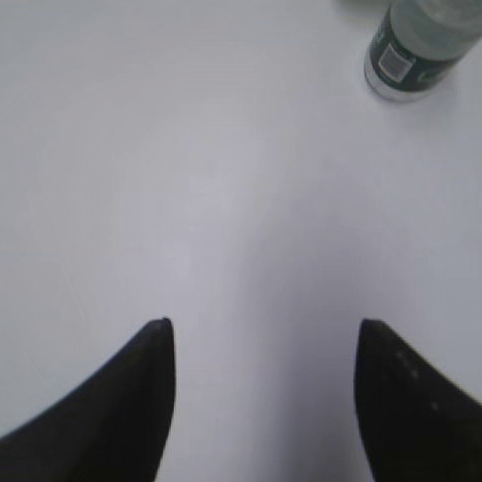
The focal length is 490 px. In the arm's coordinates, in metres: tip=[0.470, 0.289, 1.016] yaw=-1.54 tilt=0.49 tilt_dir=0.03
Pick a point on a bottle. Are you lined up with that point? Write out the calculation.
Bottle: pixel (424, 35)
Going straight down, the gripper lands at: (257, 314)
Gap right in the picture ≈ 0.093 m
Gap up in the picture ≈ 0.162 m
Picture right, in the arm's axes = (cos(yaw), sin(yaw)) = (cos(-1.54), sin(-1.54)) = (0.031, -1.000)
Picture up, in the arm's axes = (-sin(yaw), cos(yaw)) = (1.000, 0.031)
Move = gap right × picture right + gap up × picture up = 0.093 × (0.031, -1.000) + 0.162 × (1.000, 0.031) = (0.165, -0.088) m
New position = tip + move = (0.470, 0.289) + (0.165, -0.088) = (0.635, 0.201) m
Length of the move = √(0.165² + (-0.088)²) = 0.187 m
Lined up (within 0.02 m)? 0.187 ≥ 0.02, so no
